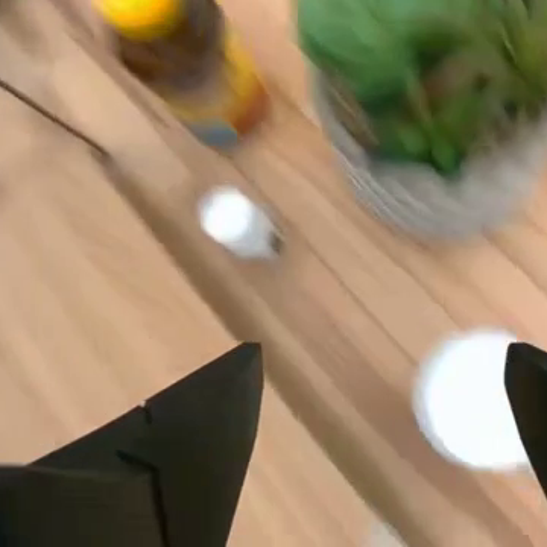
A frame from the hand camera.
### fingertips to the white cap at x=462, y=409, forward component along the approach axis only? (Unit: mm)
73 mm.

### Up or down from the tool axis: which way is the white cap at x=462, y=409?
Down.

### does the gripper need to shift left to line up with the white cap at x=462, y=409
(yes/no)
No.

